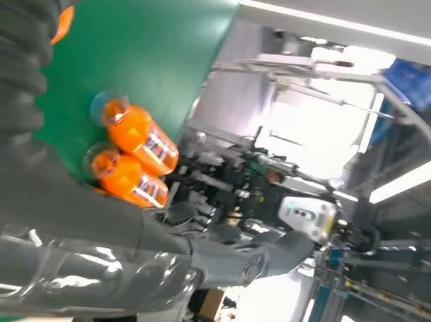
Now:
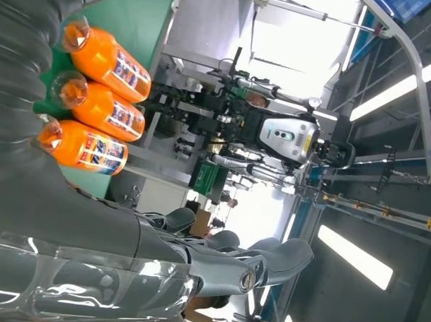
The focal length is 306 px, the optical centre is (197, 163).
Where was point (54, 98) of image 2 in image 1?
[85, 166]
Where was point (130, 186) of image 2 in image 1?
hidden
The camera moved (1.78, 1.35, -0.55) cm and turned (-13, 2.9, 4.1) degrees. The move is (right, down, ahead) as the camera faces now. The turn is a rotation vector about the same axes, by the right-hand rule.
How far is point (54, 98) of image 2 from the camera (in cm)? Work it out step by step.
In image 1: (85, 166)
Lens distortion: small
Without the rotation = (85, 166) rotated by (13, -2.9, -4.1) degrees = (62, 104)
Shift in x = 62 - 54 = 8 px, too small to triangulate
Depth by eye ≈ 48.8 cm
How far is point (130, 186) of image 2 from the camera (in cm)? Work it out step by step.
In image 1: hidden, so can't triangulate
Depth by eye ≈ 265.5 cm
